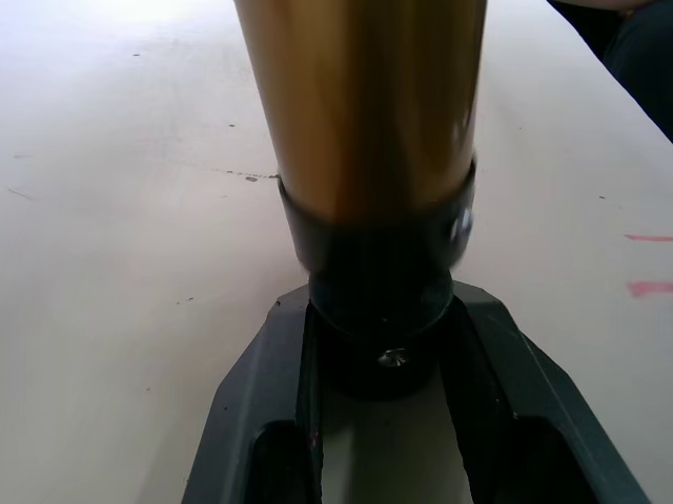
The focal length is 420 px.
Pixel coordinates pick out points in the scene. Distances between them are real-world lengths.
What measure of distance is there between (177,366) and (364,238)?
0.059 metres

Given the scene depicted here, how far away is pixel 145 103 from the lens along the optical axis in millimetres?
191

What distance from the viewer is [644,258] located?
122 millimetres

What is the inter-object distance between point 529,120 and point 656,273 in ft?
0.299

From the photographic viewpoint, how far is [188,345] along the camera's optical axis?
0.098 m

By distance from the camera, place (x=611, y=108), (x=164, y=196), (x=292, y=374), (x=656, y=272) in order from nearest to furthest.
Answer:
1. (x=292, y=374)
2. (x=656, y=272)
3. (x=164, y=196)
4. (x=611, y=108)

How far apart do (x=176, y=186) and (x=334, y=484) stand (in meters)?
0.110

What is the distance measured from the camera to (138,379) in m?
0.093

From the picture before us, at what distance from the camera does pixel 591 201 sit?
14.2 centimetres

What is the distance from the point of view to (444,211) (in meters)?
0.063

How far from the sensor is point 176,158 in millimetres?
158

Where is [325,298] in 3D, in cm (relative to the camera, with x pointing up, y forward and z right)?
(-0.8, 7.1, -0.2)

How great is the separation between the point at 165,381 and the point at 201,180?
0.259 feet

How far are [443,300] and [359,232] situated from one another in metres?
0.023

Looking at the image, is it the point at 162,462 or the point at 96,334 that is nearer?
the point at 162,462

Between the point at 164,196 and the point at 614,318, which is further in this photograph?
the point at 164,196

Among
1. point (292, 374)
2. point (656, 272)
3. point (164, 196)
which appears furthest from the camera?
point (164, 196)

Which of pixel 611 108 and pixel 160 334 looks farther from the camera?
pixel 611 108

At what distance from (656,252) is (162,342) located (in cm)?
14.4

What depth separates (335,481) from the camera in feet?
0.262

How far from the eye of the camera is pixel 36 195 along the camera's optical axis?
0.141 metres

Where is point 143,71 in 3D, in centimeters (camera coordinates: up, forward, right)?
(9.6, 21.6, -10.2)

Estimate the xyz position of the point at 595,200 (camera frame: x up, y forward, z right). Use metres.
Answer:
(0.018, 0.142, 0.090)
